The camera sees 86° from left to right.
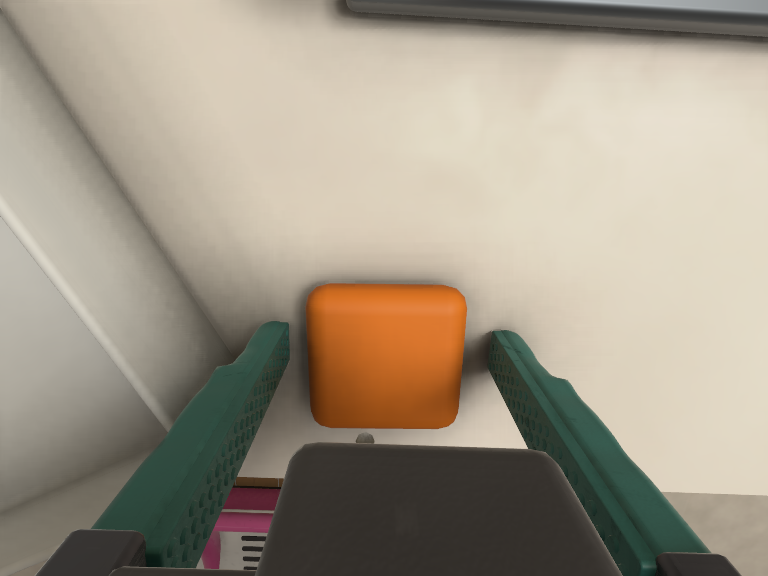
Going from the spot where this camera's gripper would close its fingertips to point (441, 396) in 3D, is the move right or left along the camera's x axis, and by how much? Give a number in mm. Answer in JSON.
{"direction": "right", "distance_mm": 19}

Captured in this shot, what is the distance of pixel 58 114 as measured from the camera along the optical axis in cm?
13.1

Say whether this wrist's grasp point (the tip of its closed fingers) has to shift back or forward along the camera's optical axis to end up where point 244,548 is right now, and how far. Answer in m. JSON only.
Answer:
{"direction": "forward", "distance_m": 0.670}

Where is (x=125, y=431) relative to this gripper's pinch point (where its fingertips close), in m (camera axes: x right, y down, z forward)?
(-0.112, 0.038, 0.008)

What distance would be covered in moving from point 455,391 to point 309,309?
0.207 ft

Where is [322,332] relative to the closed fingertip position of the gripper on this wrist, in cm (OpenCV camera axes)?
(-2.4, -0.7, -2.1)

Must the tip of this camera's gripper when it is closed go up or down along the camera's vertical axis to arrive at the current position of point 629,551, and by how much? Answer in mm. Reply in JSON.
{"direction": "down", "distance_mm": 24}

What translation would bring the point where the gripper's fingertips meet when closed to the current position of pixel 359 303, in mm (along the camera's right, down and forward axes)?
(-11, -18, -24)

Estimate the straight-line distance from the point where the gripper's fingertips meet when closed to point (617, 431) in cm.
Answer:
10.9

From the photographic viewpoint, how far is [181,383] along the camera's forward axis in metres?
0.130

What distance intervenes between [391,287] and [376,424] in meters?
0.054

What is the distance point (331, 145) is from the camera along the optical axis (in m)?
0.143

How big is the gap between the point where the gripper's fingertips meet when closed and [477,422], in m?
0.054

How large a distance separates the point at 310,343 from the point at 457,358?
5.4 cm

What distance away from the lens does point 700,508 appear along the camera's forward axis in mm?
1162

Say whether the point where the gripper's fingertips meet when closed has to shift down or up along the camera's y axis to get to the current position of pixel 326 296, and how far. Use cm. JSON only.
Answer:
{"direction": "up", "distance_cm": 2.0}

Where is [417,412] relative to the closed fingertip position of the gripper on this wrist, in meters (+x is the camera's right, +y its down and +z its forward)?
(0.010, 0.024, -0.011)

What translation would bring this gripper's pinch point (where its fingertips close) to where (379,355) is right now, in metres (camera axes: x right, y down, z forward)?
(-0.004, 0.001, -0.018)

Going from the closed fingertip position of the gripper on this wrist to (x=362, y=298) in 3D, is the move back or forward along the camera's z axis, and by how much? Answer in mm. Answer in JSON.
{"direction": "back", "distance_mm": 23}

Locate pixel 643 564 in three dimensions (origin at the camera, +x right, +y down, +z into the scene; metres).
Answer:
(0.045, 0.047, 0.071)
